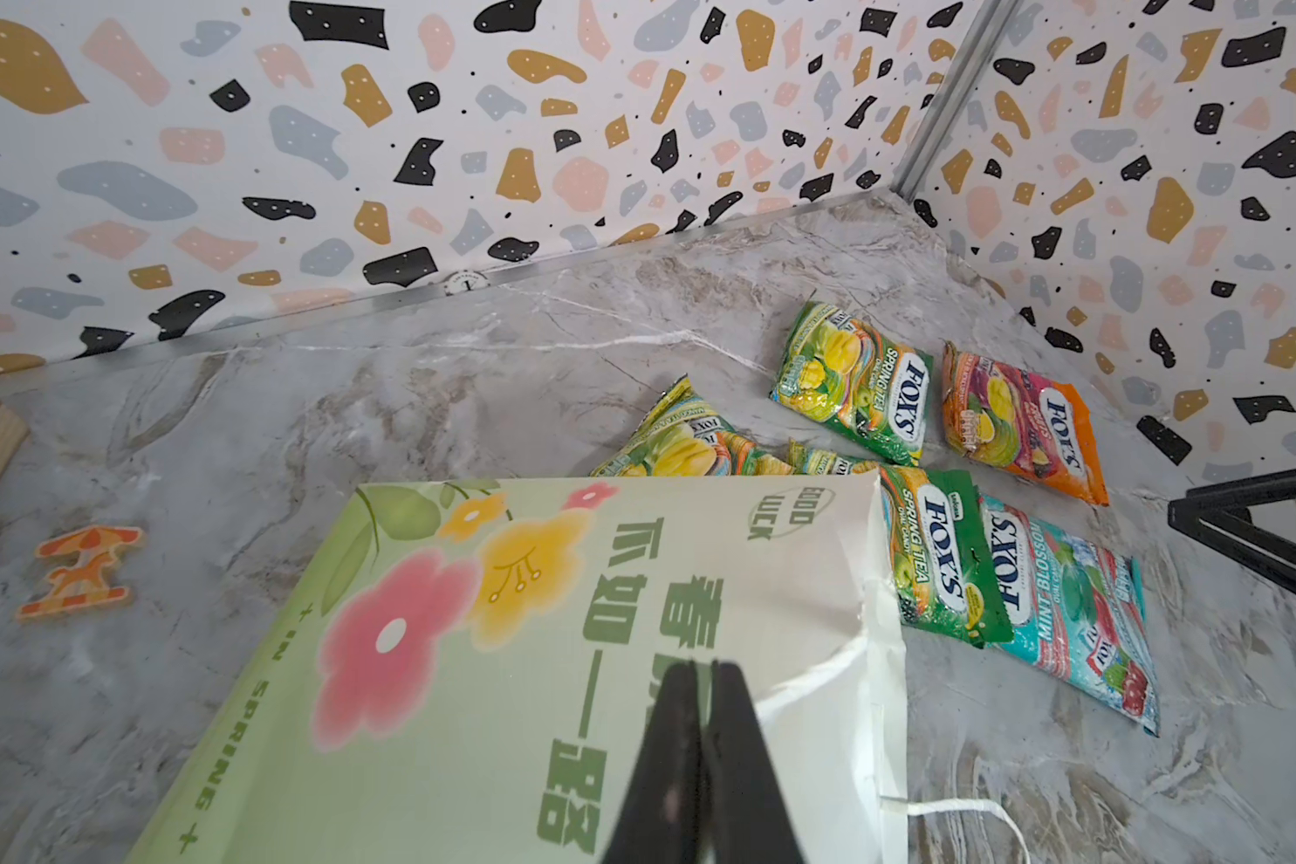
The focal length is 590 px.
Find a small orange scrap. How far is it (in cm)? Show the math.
Location: (79, 589)
Endpoints: (72, 531), (86, 609)
Span in the image = sqrt((86 - 72)^2 + (609 - 531)^2) = 79 px
True span: about 4.6 cm
Depth = focal length * true span / span in the image = 590 * 4.6 / 79 = 34.4 cm
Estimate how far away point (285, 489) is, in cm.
38.8
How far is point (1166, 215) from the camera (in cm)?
62.7
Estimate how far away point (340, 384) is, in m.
0.441
